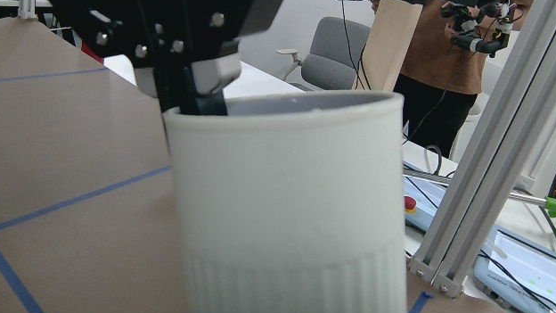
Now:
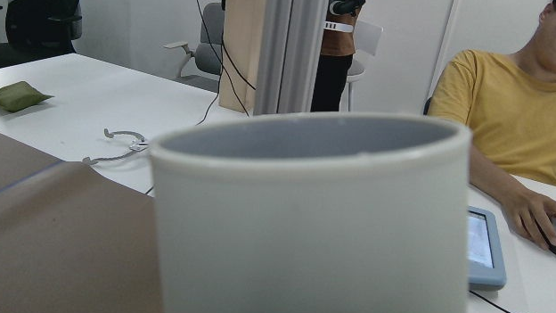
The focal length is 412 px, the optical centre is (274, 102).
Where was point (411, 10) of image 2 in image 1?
hidden
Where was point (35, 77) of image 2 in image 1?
hidden
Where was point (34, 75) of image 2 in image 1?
hidden
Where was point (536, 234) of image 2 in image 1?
out of view
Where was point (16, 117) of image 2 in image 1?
hidden
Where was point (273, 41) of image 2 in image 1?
[515, 75]
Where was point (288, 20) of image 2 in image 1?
[540, 58]
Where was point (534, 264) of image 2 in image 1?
out of view
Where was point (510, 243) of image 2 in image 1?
out of view
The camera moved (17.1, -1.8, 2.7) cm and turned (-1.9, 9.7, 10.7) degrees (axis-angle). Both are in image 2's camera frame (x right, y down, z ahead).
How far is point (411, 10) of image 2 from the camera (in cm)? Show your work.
In image 1: hidden, so can't triangulate
Depth by eye ≈ 220.2 cm
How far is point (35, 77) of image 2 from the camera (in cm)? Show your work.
In image 1: hidden, so can't triangulate
Depth by eye ≈ 134.6 cm
